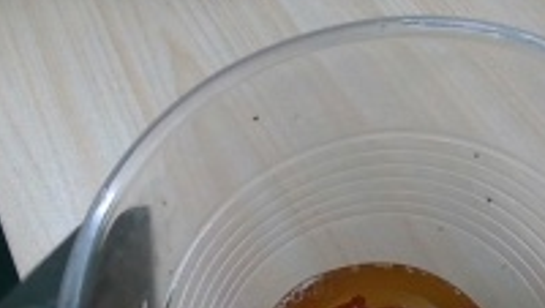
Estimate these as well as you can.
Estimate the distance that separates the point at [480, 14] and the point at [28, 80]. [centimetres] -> 14.8 centimetres
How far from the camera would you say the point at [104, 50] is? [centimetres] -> 20.0 centimetres
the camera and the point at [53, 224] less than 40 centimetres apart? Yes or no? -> Yes
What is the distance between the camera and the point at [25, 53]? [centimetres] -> 20.2 centimetres
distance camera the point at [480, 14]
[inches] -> 7.7 inches
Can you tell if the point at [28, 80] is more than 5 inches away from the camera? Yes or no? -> Yes
